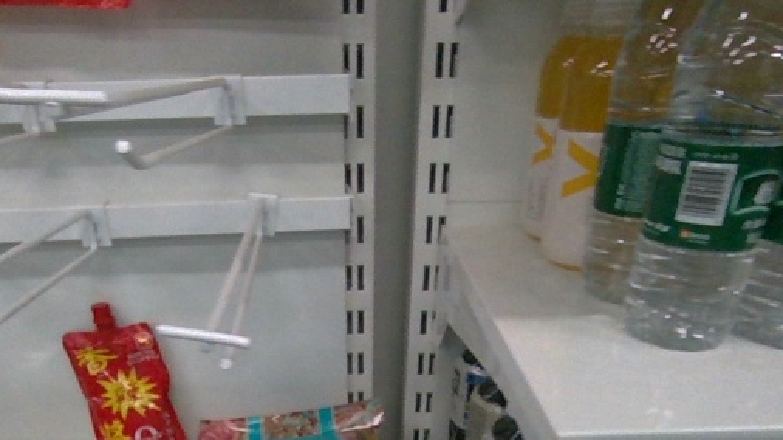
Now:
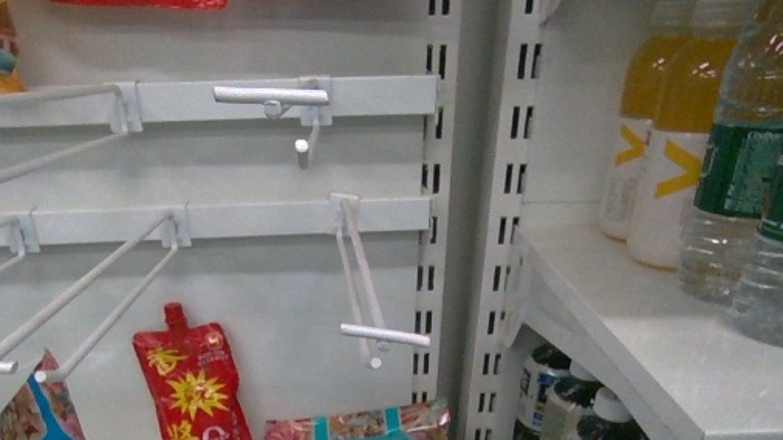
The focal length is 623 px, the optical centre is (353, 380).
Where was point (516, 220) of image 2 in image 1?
[442, 220]
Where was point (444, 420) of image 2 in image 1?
[378, 420]
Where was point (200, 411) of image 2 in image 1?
[132, 410]
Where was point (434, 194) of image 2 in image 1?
[357, 193]
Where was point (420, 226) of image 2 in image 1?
[341, 226]
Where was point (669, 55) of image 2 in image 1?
[573, 54]
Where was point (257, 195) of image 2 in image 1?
[177, 195]
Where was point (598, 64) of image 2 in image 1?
[516, 63]
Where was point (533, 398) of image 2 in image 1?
[462, 399]
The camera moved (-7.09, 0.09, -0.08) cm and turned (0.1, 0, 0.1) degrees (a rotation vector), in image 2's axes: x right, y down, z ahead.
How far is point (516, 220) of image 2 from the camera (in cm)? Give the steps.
In image 1: (442, 220)
Lens distortion: small
With the camera's turn undone = (442, 220) rotated by (-0.1, 0, -0.1) degrees = (442, 221)
Parallax in x = 442 - 516 = -74 px
Pixels from centre = 442 - 353 = 89 px
Depth = (focal length · move right - pixels from centre · move ahead) / parallax = (623 · (-7.09) - 89 · (-0.08)) / (-74) = (-4417.07 - (-7.12)) / (-74) = -4409.95 / (-74) = 59.6 cm
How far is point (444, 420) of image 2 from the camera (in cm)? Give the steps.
In image 1: (378, 420)
Lens distortion: small
With the camera's turn undone = (378, 420) rotated by (-0.1, 0, -0.1) degrees = (378, 421)
Parallax in x = 378 - 444 = -66 px
Pixels from centre = 378 - 353 = 25 px
Depth = (focal length · move right - pixels from centre · move ahead) / parallax = (623 · (-7.09) - 25 · (-0.08)) / (-66) = (-4417.07 - (-2)) / (-66) = -4415.07 / (-66) = 66.9 cm
